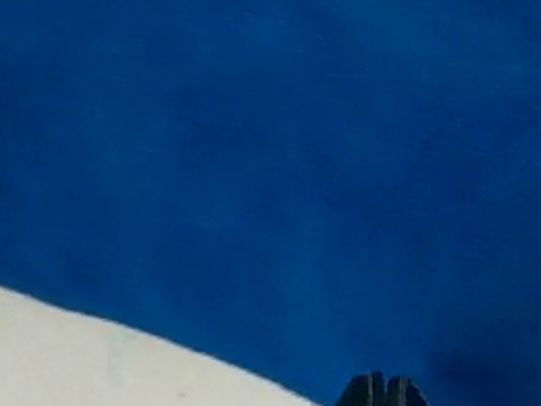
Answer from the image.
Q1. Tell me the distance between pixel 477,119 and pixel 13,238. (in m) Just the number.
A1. 0.126

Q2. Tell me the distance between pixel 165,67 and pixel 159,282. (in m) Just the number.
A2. 0.052

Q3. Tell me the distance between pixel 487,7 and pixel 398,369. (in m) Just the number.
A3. 0.079

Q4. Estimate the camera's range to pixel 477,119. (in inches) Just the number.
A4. 6.0

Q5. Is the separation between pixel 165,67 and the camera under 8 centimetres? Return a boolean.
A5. false

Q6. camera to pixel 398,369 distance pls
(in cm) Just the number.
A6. 17.7

